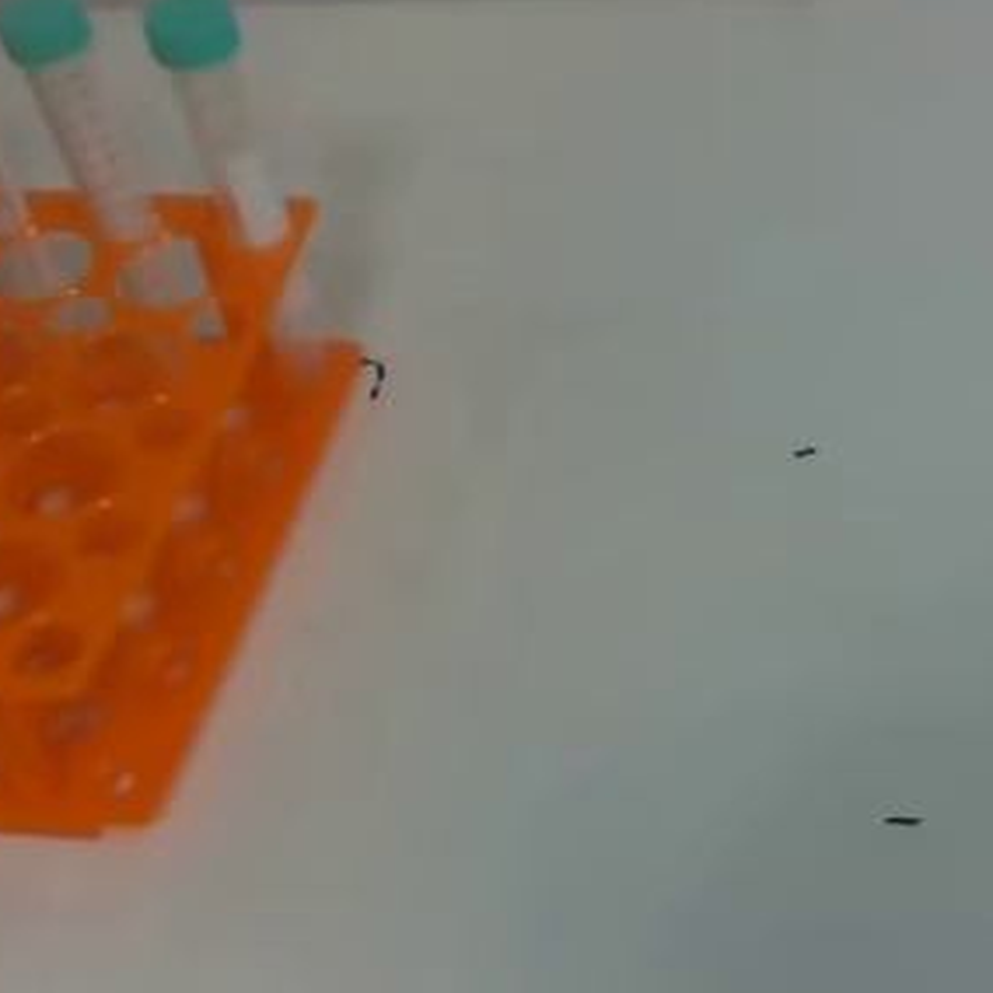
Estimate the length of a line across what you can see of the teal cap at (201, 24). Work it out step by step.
Actual size: about 2.2 cm
Endpoints: (147, 38), (235, 16)
Size in pixels = sqrt((235 - 147)^2 + (38 - 16)^2) = 91 px
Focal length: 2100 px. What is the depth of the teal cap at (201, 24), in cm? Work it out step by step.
Depth = focal length * actual size / size in pixels = 2100 * 2.2 / 91 = 50.8 cm
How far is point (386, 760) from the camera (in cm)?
49.9
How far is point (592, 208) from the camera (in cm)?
64.4
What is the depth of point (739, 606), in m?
0.522
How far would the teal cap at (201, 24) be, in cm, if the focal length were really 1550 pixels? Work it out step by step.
Depth = focal length * actual size / size in pixels = 1550 * 2.2 / 91 = 37.5 cm
